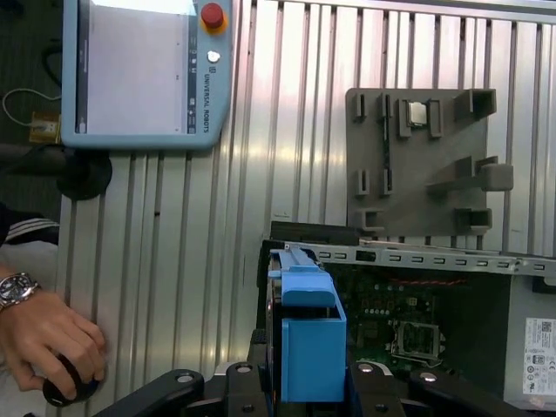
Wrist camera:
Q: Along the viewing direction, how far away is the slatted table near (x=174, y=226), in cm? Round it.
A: ~50 centimetres.
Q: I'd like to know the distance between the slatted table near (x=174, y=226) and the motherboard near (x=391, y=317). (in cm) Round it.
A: ~34 centimetres.
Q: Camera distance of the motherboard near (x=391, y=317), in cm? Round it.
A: ~49 centimetres.
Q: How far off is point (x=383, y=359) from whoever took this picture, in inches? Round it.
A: ~19 inches.
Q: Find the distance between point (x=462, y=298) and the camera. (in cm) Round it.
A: ~43 centimetres.
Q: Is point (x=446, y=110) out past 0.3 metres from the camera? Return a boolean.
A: True
